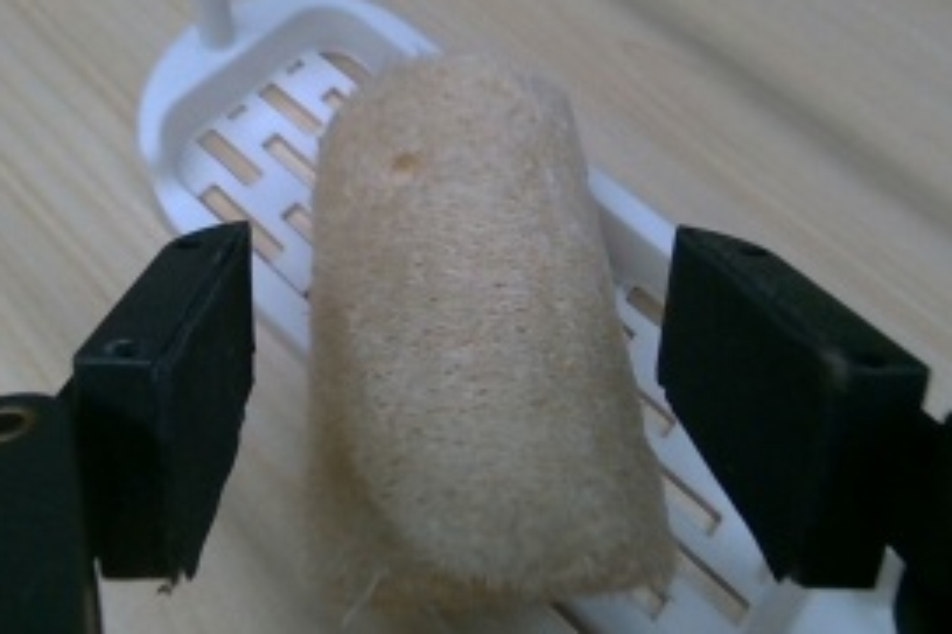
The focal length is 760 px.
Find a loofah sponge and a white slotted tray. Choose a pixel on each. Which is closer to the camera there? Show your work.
Loofah sponge: at (484, 488), depth ≈ 8.7 cm
White slotted tray: at (243, 99), depth ≈ 17.2 cm
Comparison: 8.7 < 17.2
Closer: loofah sponge
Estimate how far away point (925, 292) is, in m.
0.162
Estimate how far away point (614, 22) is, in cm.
19.2
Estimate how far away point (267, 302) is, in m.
0.149
